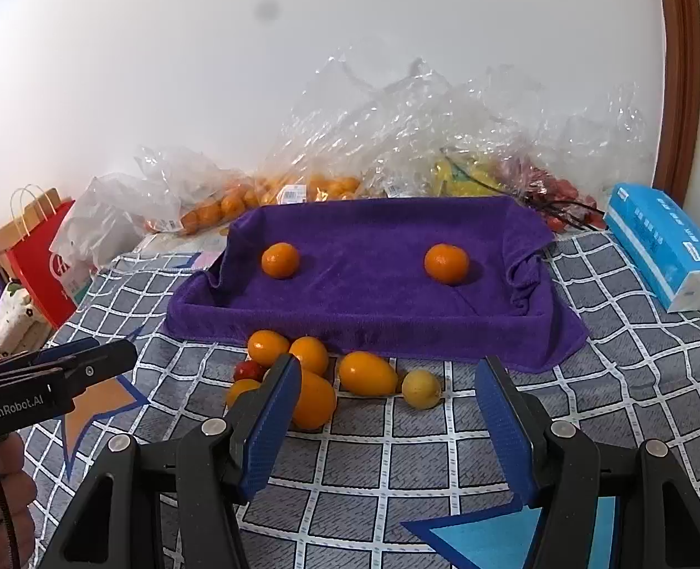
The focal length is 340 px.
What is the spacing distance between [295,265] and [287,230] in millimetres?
93

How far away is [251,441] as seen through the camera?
7.4 centimetres

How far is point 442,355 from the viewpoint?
249mm

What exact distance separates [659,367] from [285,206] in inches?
17.87

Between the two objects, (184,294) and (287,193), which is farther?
(287,193)

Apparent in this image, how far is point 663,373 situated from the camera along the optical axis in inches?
6.67

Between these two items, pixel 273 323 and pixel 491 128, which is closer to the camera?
pixel 273 323

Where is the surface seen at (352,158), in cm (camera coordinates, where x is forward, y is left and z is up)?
(46.9, -0.2, 18.0)

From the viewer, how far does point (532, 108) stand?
12.00 inches

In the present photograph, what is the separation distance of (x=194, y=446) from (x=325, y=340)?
20.3 centimetres

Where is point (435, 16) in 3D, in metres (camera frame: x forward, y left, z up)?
(0.376, -0.114, 0.392)

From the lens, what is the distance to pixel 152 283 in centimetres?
41.7

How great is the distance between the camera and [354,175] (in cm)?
48.1

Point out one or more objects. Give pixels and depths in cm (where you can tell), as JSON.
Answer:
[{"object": "purple towel tray", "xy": [382, 312]}, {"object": "blue tissue pack", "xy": [667, 244], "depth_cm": 21.2}, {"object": "small yellow fruit", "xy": [422, 389], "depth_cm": 21.6}]

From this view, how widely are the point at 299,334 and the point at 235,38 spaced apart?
0.50 meters

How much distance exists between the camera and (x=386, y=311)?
0.998ft

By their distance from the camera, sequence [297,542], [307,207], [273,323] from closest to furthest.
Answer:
[297,542] → [273,323] → [307,207]

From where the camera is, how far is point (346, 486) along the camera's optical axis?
7.45 inches
